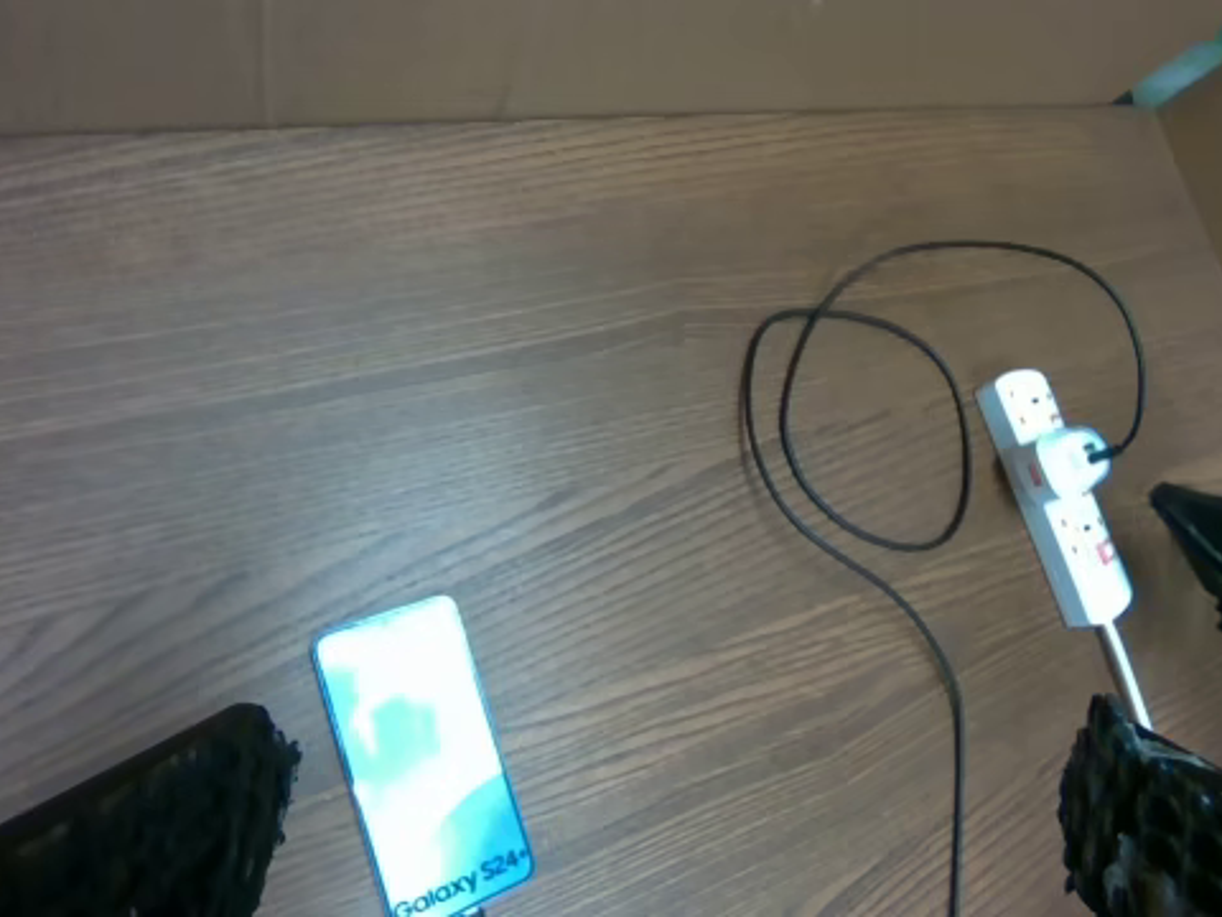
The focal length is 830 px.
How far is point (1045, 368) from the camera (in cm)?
73.0
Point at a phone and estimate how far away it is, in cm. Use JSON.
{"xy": [439, 813], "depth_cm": 43.2}
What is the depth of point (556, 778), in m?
0.469
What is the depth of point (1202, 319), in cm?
85.1
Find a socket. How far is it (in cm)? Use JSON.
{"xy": [1067, 526], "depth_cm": 65.3}
